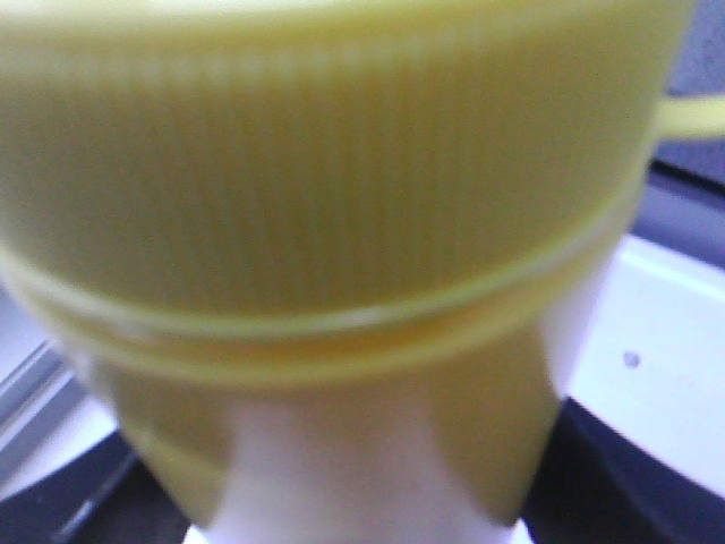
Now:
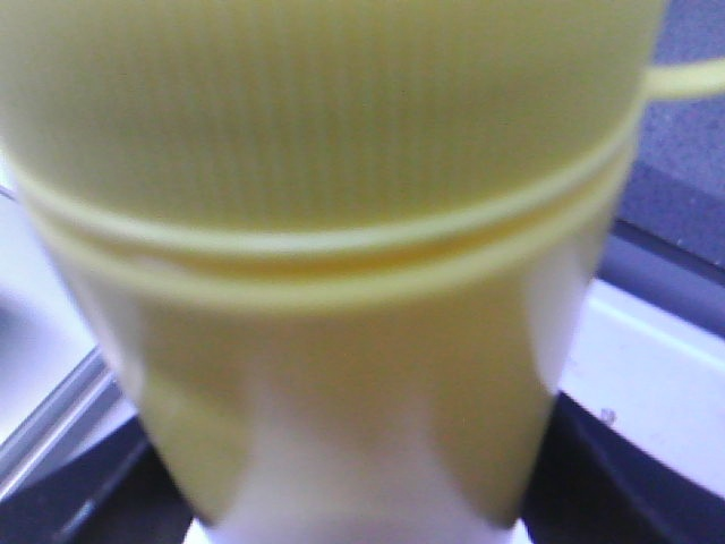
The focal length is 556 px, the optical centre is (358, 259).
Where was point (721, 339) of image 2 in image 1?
out of view
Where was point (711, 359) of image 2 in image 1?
out of view
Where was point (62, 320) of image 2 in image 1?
hidden
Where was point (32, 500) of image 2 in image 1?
on the gripper
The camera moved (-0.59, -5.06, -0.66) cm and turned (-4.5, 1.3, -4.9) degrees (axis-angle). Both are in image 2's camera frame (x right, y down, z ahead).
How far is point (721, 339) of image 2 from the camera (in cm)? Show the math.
Match in image 1: out of view, so can't triangulate
Depth by eye ≈ 35.5 cm
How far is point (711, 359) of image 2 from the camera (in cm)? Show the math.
Match in image 1: out of view, so can't triangulate
Depth by eye ≈ 34.3 cm
